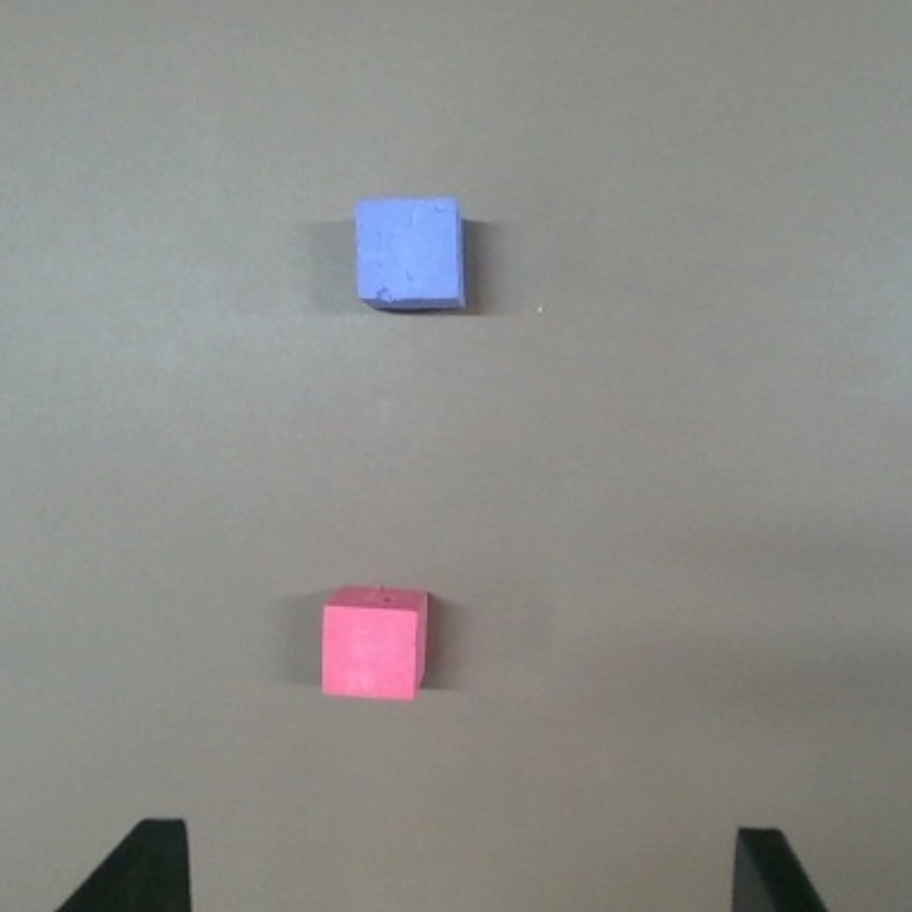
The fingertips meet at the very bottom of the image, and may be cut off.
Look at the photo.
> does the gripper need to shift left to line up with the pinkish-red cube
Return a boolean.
true
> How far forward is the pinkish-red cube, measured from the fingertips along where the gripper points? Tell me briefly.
It's 42.4 centimeters.
